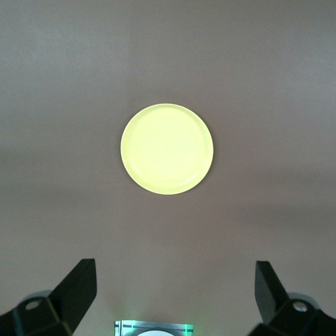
The yellow plate near (x=167, y=148) is at a depth of 55.4 cm.
The estimated width of the yellow plate near (x=167, y=148) is 18.8 cm.
